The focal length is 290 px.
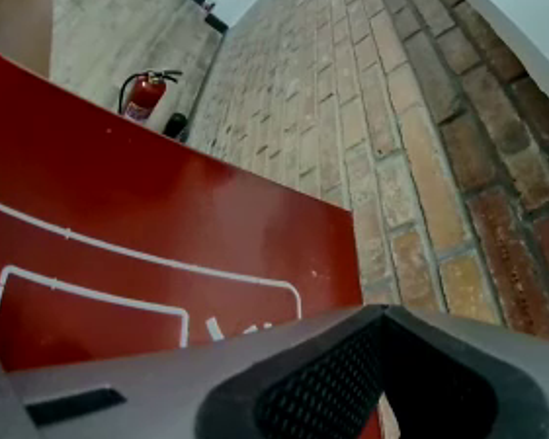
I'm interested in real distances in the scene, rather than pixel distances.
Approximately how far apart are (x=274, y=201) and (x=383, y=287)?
0.302m

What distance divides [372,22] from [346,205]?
47.7 cm

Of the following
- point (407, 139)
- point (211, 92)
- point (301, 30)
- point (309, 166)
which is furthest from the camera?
point (211, 92)

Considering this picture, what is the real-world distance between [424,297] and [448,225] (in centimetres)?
9.2

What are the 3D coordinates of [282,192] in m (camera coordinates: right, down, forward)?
(0.003, -0.011, 0.125)

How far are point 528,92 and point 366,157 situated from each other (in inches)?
10.74

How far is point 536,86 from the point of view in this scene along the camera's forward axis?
23.7 cm

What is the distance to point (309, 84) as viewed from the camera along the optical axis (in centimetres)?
71.7

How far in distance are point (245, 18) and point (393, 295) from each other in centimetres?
218.9

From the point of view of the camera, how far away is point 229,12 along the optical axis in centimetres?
213.7

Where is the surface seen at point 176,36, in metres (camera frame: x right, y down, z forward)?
(-0.781, -1.252, 1.953)

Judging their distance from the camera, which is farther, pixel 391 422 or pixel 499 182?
pixel 391 422

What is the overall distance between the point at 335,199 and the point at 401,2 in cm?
49.1

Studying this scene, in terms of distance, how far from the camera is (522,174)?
9.53 inches

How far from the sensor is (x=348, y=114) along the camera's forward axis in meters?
0.539

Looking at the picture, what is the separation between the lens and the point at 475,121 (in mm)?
305

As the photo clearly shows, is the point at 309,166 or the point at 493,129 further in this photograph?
the point at 309,166

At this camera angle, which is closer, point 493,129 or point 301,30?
point 493,129

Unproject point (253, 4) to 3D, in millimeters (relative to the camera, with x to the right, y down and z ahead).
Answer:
(-273, -1590, 1960)

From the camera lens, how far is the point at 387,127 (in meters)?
0.442

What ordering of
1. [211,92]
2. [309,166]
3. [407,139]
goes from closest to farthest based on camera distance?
[407,139]
[309,166]
[211,92]

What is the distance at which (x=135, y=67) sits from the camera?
169.0cm

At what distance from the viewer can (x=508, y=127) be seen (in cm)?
26.3
